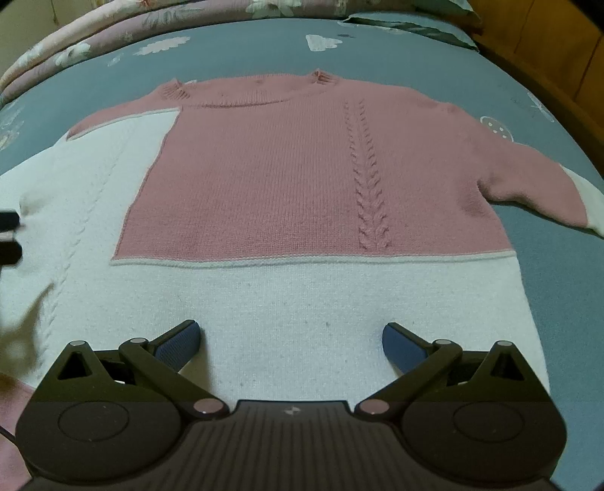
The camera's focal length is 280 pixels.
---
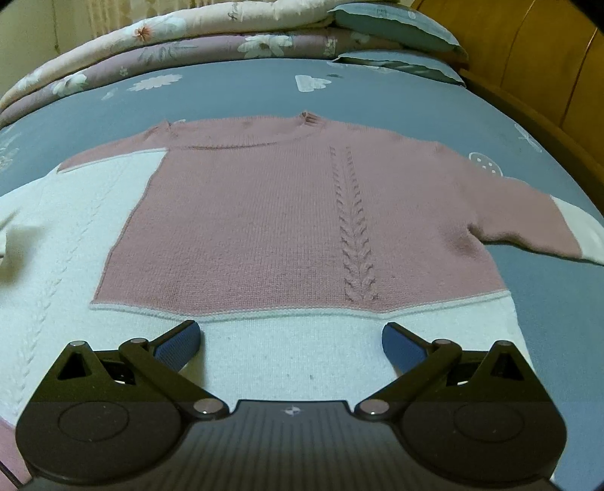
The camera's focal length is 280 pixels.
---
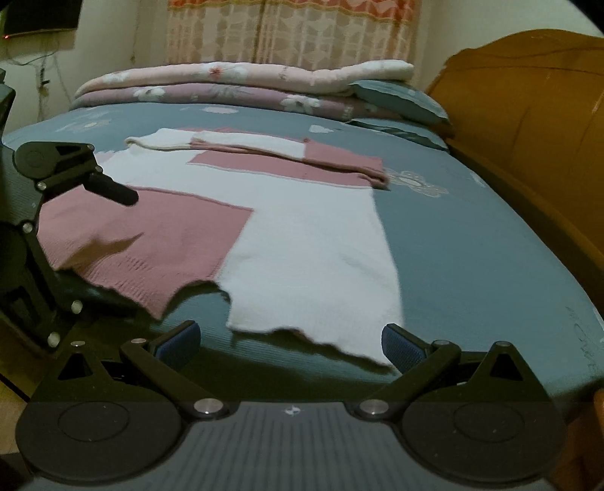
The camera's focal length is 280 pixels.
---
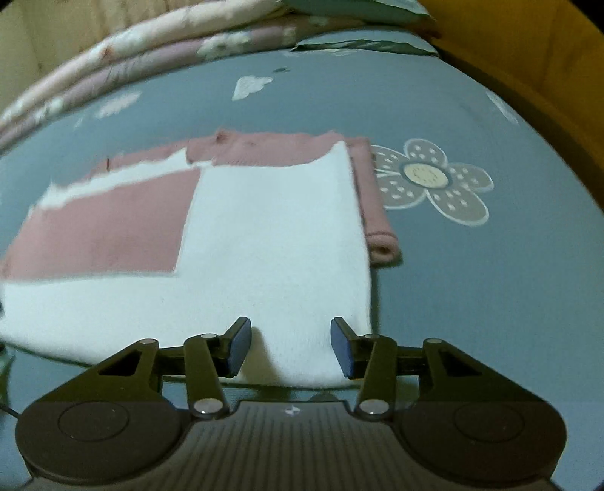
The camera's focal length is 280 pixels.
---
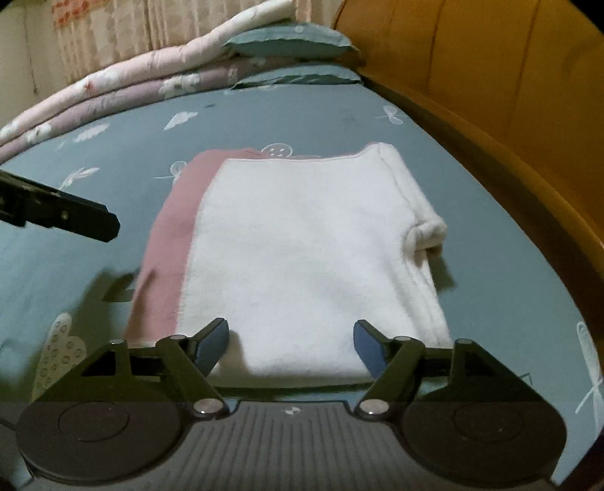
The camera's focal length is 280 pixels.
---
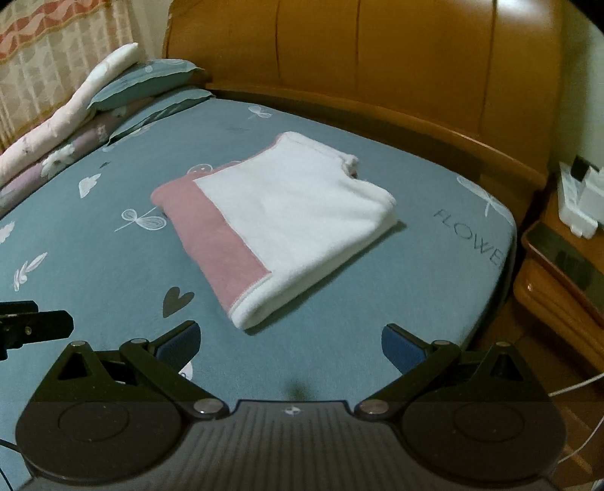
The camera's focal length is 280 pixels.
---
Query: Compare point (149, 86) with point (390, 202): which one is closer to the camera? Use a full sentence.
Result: Of the two, point (149, 86) and point (390, 202), the one nearest the camera is point (390, 202).
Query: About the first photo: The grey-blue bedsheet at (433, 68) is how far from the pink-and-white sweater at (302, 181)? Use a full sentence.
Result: The distance separating the pink-and-white sweater at (302, 181) and the grey-blue bedsheet at (433, 68) is roughly 42.7 cm.
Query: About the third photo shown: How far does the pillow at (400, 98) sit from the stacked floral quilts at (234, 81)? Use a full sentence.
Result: The 3D distance between the stacked floral quilts at (234, 81) and the pillow at (400, 98) comes to 71.5 cm.
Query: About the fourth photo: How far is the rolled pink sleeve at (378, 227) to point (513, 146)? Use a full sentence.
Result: The rolled pink sleeve at (378, 227) and point (513, 146) are 32.6 cm apart.
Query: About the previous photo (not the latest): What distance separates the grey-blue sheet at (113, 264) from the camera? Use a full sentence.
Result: The depth of the grey-blue sheet at (113, 264) is 26.8 cm.
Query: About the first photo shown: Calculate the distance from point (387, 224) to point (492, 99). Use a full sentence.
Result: Taking depth into account, point (387, 224) and point (492, 99) are 40.6 cm apart.
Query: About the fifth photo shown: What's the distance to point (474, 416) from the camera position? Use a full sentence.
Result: Looking through the camera, point (474, 416) is about 4.6 cm away.
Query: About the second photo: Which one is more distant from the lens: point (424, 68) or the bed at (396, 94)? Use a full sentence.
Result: For point (424, 68) versus the bed at (396, 94), the deeper object is point (424, 68).
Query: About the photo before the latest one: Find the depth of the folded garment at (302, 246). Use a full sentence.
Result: Seen from the camera, the folded garment at (302, 246) lies at a depth of 18.7 cm.
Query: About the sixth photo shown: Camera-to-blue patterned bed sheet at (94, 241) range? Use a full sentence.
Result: The blue patterned bed sheet at (94, 241) appears at a camera distance of 41.7 cm.
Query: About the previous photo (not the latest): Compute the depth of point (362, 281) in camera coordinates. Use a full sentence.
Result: Point (362, 281) has a depth from the camera of 16.3 cm.
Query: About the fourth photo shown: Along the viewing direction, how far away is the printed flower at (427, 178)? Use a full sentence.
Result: The printed flower at (427, 178) is at a depth of 26.6 cm.
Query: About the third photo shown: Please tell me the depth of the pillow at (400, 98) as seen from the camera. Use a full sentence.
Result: The z-distance from the camera to the pillow at (400, 98) is 92.5 cm.
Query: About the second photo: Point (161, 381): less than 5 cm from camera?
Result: no
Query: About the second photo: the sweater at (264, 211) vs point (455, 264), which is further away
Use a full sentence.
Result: Between the sweater at (264, 211) and point (455, 264), the one lying at greater depth is the sweater at (264, 211).
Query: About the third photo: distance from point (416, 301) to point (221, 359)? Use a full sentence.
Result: The vector from point (416, 301) to point (221, 359) has a length of 16.0 cm.
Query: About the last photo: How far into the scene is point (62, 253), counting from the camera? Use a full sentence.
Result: The distance from the camera to point (62, 253) is 41.0 cm.
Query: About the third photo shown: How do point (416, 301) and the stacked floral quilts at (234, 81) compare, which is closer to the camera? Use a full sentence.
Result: Out of point (416, 301) and the stacked floral quilts at (234, 81), closest to the camera is point (416, 301).
